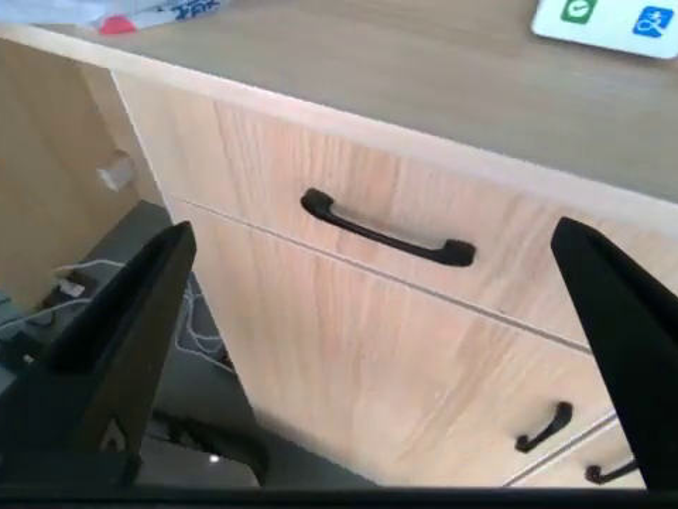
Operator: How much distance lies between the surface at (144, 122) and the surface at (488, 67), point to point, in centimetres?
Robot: 25.6cm.
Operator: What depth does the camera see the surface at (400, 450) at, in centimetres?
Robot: 84.1cm.
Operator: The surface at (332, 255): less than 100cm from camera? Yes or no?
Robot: Yes.
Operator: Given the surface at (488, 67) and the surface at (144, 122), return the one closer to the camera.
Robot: The surface at (488, 67).
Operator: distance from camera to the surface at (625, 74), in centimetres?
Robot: 30.2cm.
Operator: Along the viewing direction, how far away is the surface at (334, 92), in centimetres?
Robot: 28.9cm.
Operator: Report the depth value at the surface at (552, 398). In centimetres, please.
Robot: 45.8cm.
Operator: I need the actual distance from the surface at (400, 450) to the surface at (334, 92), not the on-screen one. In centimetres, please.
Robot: 72.5cm.
